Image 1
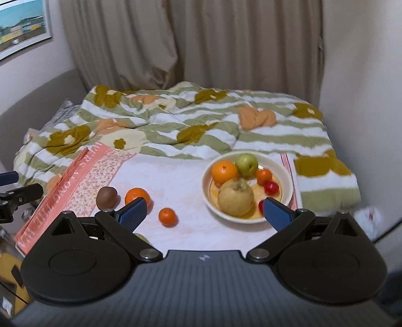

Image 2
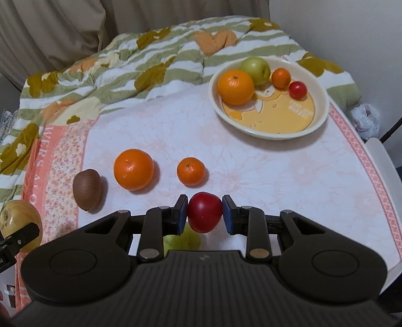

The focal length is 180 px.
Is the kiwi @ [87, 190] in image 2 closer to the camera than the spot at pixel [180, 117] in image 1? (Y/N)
Y
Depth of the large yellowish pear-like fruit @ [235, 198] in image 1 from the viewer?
Approx. 328 mm
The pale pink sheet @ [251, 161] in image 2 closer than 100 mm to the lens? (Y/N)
N
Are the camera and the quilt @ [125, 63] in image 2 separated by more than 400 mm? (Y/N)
Y
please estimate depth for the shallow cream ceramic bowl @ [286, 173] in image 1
Approx. 394 mm
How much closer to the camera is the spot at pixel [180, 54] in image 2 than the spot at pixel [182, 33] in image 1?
505 mm
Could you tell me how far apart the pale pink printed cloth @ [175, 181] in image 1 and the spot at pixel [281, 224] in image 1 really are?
Approx. 372 mm
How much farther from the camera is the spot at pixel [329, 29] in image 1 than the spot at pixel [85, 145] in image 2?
484 mm
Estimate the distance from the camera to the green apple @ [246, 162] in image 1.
Approx. 412 mm
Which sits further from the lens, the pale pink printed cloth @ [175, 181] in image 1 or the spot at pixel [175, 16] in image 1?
The spot at pixel [175, 16] in image 1
